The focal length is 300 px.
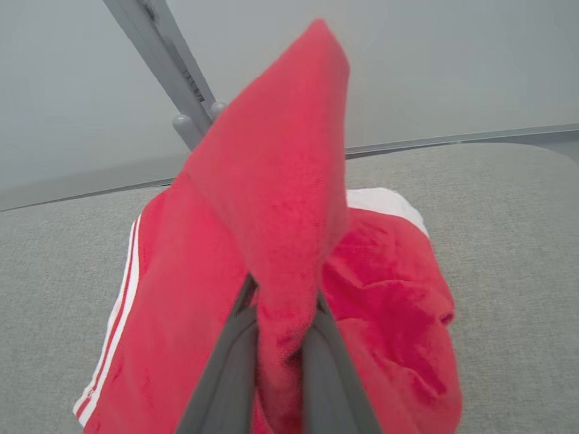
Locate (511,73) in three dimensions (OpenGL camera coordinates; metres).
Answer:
(0.324, 0.209, -0.453)

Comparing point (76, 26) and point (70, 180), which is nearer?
point (76, 26)

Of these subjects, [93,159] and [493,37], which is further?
[93,159]

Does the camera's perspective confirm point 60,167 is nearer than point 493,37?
No

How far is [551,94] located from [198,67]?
1.772 ft

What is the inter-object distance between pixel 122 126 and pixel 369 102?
427 millimetres

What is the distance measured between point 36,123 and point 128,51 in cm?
24.6

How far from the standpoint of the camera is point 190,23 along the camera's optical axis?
1.316 feet

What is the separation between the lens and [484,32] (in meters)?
0.411

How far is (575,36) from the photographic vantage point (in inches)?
16.03

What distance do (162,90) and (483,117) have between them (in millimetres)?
525

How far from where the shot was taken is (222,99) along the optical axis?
497 mm

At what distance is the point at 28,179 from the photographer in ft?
2.038

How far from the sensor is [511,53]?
0.432 metres

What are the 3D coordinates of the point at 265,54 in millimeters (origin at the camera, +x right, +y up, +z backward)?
(-35, 232, -440)

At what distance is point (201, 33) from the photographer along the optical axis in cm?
41.4

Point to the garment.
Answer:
[276, 199]

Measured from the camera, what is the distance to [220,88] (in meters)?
0.483
